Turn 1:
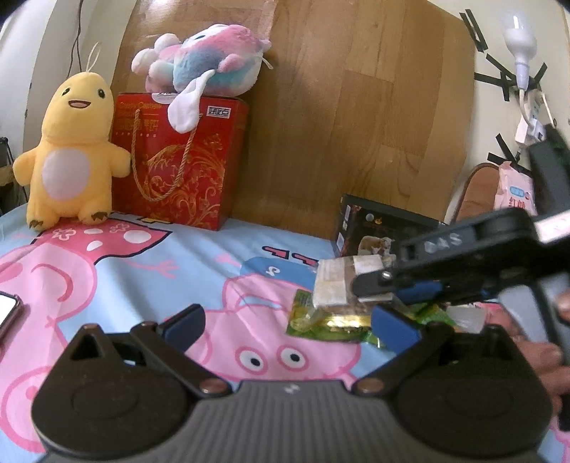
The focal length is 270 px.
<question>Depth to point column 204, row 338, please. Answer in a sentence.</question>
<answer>Its depth is about 178 mm.</answer>
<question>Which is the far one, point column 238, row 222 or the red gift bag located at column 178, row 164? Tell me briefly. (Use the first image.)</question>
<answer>Farther: point column 238, row 222</answer>
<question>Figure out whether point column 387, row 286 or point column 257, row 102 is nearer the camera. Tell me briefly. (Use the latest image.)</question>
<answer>point column 387, row 286</answer>
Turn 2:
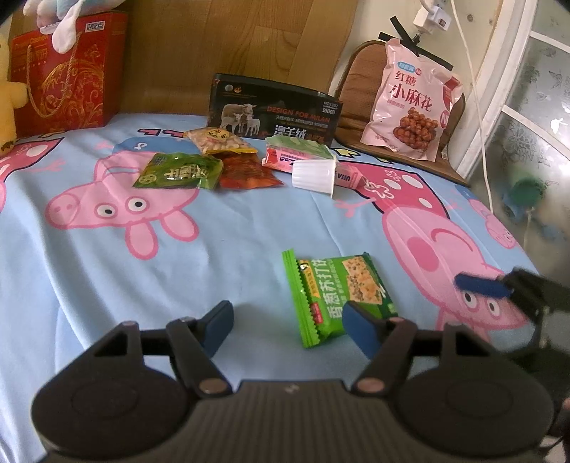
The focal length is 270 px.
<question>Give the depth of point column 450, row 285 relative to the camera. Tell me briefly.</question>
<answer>Looks like 228 mm.</answer>
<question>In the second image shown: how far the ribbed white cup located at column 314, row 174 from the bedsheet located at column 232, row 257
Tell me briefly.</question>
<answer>About 130 mm apart.</answer>
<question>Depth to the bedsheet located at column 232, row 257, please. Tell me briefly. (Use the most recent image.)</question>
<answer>Roughly 190 mm from the viewpoint.</answer>
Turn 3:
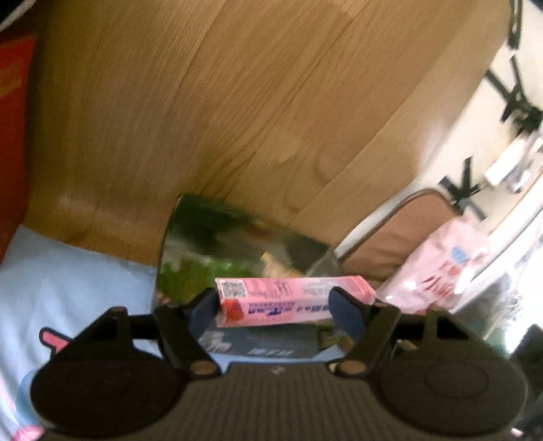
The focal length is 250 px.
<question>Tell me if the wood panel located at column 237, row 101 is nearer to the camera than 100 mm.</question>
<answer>No</answer>
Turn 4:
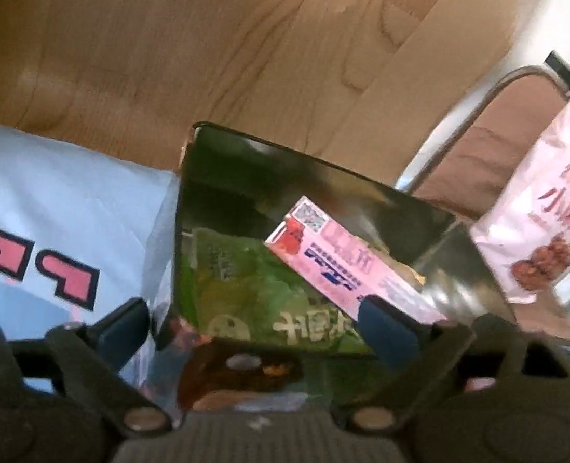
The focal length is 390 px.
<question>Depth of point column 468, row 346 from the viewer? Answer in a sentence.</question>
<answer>I'd say 86 mm.</answer>
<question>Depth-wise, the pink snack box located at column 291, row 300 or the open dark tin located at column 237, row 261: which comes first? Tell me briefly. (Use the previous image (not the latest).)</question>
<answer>Going with the pink snack box.</answer>
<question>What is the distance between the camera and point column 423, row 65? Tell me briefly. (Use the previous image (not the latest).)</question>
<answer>About 165 mm.</answer>
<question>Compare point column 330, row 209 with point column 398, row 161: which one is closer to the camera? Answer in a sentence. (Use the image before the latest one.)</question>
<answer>The nearer one is point column 398, row 161.</answer>
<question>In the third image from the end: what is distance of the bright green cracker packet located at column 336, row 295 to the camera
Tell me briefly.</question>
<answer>Maybe 168 mm.</answer>
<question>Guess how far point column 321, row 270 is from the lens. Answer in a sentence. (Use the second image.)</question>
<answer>It's about 179 mm away.</answer>
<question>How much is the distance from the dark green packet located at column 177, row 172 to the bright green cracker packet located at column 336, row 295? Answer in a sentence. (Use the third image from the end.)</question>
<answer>My estimate is 188 mm.</answer>
